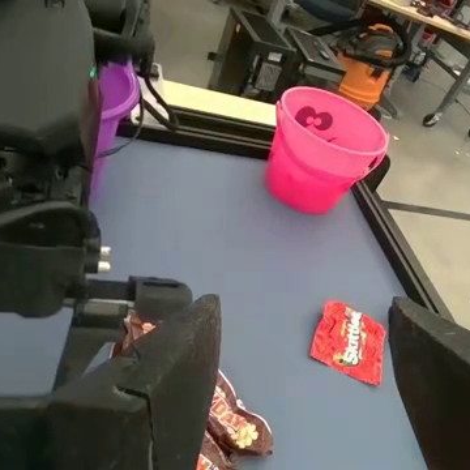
**Question:** How wide is the pink basket from the gripper's point of view (cm)? A rough figure will do.
**Answer:** Roughly 14 cm

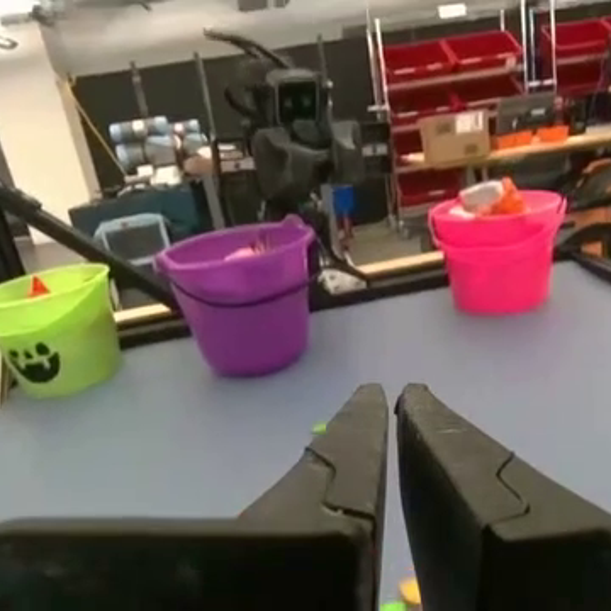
**Question:** How wide is the purple basket from the gripper's point of view (cm)? A rough figure will do.
**Answer:** Roughly 13 cm

